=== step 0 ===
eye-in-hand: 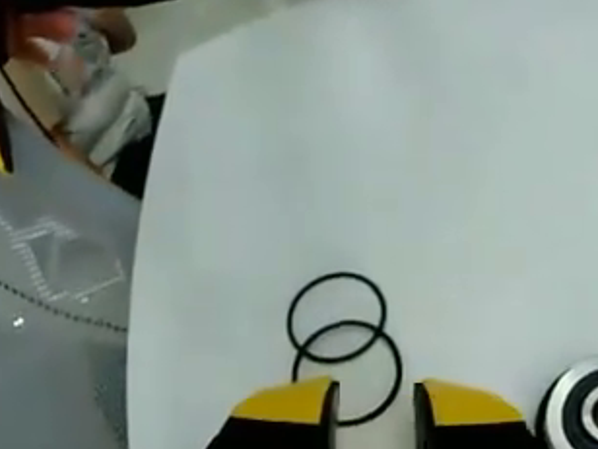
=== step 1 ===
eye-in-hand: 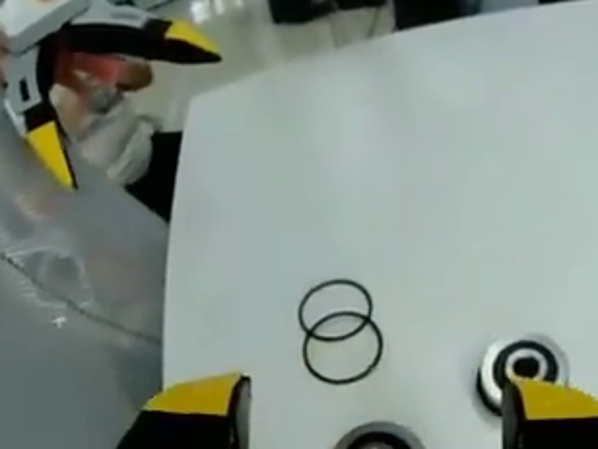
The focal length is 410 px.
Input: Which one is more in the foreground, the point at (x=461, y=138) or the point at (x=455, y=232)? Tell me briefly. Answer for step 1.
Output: Going with the point at (x=455, y=232).
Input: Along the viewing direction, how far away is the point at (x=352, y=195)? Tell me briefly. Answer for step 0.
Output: 215 mm.
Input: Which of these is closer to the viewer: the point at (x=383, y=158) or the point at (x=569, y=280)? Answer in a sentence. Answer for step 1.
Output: Pretty sure it's the point at (x=569, y=280).
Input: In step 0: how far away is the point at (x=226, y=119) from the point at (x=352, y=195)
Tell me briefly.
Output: Somewhere around 152 mm.
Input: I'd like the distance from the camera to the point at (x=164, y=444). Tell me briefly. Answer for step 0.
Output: Looks like 159 mm.
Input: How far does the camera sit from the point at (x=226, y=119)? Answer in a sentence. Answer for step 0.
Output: It's roughly 319 mm from the lens.
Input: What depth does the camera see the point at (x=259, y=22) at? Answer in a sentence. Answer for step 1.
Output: Its depth is about 3861 mm.
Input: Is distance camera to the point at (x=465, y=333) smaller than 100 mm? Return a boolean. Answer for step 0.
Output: false
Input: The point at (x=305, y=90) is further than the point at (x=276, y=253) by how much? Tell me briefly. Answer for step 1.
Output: Estimated 189 mm.
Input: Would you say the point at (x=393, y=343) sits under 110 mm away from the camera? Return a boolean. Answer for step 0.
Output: false
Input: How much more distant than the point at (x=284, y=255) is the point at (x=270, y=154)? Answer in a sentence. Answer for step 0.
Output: The gap is 61 mm.
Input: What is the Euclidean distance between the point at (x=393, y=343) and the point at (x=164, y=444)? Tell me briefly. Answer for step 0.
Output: Approximately 112 mm.
